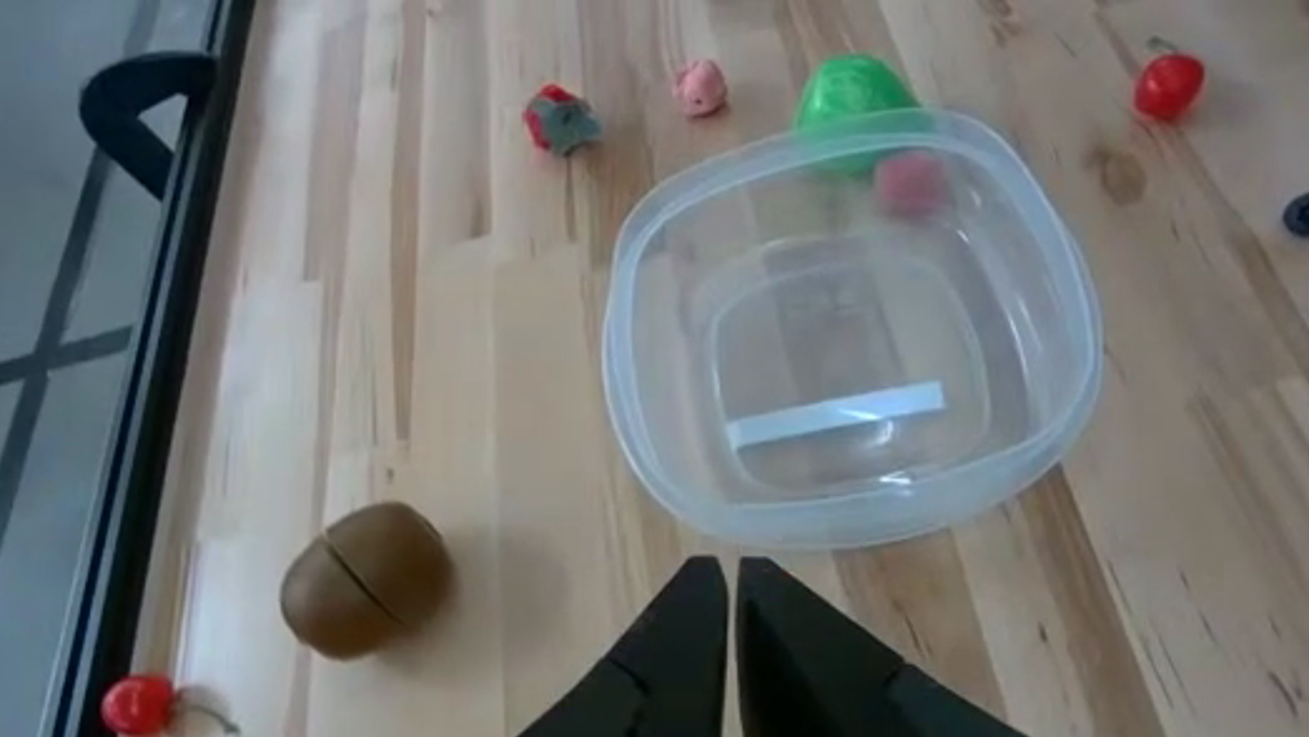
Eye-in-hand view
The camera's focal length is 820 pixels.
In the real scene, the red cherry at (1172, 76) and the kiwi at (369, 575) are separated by 387 mm, point to point.
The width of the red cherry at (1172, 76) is 25 mm.
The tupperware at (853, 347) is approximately 201 mm in width.
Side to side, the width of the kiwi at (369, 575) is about 62 mm.
